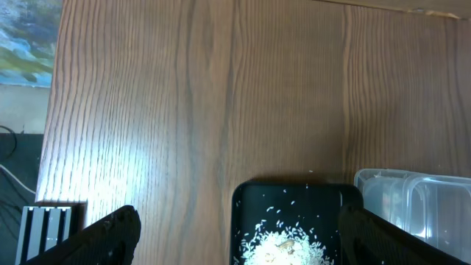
- does the black tray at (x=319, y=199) fall within 20 cm of gripper tips
= No
